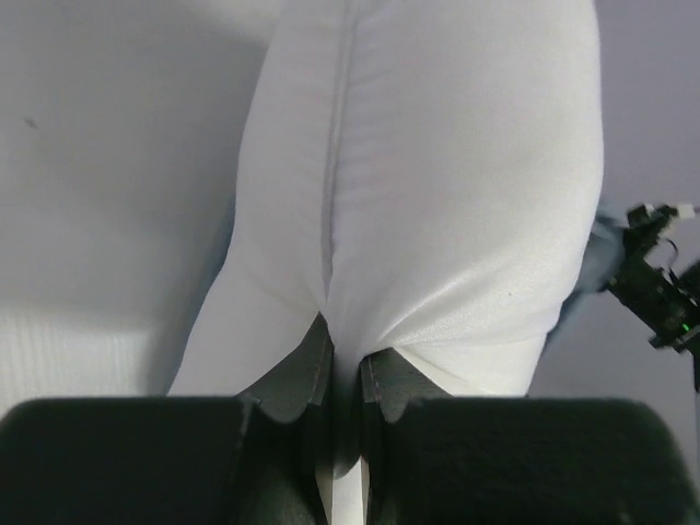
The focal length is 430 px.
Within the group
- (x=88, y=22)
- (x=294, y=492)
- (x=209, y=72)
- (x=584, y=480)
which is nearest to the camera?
(x=584, y=480)

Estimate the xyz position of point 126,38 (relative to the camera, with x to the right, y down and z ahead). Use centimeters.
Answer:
(-15.4, -15.7, 28.8)

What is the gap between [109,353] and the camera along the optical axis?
0.32 m

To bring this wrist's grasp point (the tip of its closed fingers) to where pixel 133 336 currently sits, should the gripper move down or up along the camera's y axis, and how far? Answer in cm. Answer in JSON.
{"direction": "down", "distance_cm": 3.5}

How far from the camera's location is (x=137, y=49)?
0.965 ft

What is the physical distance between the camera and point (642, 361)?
77.4 cm

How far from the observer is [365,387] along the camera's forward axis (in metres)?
0.08

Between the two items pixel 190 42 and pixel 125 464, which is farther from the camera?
pixel 190 42

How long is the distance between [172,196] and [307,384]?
293mm

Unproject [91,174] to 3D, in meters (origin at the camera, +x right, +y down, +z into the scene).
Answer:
(-0.178, -0.065, 0.289)

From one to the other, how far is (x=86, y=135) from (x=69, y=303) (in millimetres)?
116

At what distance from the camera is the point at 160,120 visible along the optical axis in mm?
314

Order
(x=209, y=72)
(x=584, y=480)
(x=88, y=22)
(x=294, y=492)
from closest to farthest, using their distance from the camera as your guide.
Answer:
(x=584, y=480)
(x=294, y=492)
(x=88, y=22)
(x=209, y=72)

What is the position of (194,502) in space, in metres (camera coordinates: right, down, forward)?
(-0.011, 0.016, 0.029)

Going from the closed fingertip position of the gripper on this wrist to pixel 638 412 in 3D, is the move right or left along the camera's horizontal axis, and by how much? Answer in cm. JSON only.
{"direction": "right", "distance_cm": 2.4}

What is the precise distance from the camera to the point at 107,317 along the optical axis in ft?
1.04

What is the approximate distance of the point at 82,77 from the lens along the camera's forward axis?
27.5cm

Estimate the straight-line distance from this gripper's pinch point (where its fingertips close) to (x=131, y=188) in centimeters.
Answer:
23.9

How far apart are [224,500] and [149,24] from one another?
35.1 centimetres

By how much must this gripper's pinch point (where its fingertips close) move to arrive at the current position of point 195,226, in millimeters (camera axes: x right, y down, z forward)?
(-128, -52, 203)

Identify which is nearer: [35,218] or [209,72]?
[35,218]

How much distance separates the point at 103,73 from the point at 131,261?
0.428ft

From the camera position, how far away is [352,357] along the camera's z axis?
0.11m

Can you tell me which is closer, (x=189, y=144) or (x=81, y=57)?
(x=81, y=57)

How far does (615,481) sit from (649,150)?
0.92m

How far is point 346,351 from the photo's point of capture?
11.1 centimetres

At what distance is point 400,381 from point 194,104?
12.43 inches
